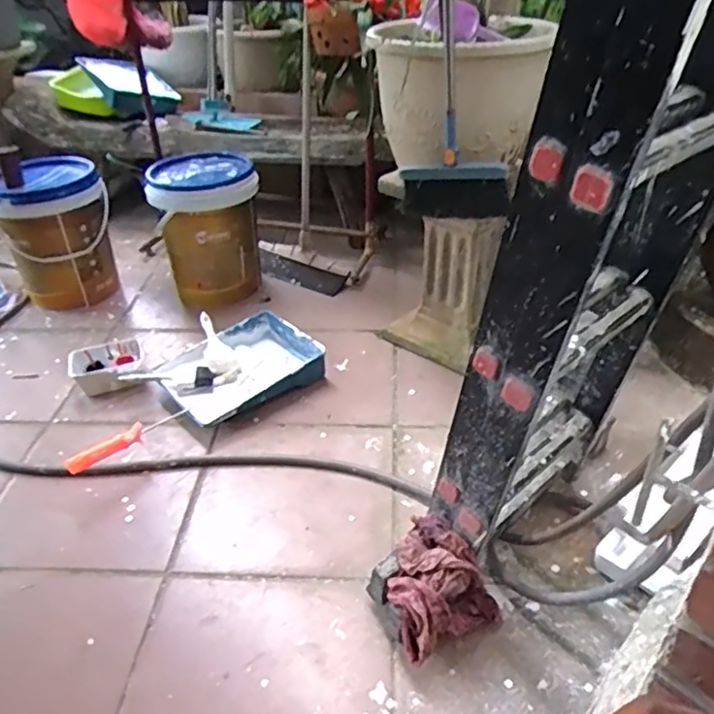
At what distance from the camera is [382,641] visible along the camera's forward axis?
38.84 inches

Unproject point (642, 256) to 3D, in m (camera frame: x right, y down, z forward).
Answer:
(0.421, -0.148, 0.914)

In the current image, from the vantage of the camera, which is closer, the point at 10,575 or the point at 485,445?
the point at 485,445

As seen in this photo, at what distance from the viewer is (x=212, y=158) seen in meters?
1.844

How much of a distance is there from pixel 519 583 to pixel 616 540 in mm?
202

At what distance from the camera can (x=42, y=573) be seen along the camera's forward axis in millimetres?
1121

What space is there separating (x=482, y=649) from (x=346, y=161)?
4.996 ft

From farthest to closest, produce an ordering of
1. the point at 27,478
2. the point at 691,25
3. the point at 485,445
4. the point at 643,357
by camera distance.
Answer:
the point at 643,357, the point at 27,478, the point at 485,445, the point at 691,25

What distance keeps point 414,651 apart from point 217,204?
1.246m

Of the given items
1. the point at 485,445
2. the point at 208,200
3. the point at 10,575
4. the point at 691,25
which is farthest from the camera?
the point at 208,200

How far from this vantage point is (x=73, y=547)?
1210mm

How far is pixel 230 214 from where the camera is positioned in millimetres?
1685

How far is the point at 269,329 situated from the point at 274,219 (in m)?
0.614

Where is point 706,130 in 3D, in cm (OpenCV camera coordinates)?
(39.6, -25.7, 70.3)

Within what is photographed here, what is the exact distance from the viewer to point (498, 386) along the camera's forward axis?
2.625ft

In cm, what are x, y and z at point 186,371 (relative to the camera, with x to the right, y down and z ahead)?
(-42.8, 3.5, 155.9)

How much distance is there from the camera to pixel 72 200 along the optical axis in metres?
1.743

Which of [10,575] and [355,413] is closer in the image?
[10,575]

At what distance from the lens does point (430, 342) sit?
1.574 m

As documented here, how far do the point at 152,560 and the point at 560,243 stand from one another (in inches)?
36.13

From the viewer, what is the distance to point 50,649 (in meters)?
1.001

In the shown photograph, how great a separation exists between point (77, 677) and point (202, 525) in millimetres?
310

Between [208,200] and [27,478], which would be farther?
[208,200]
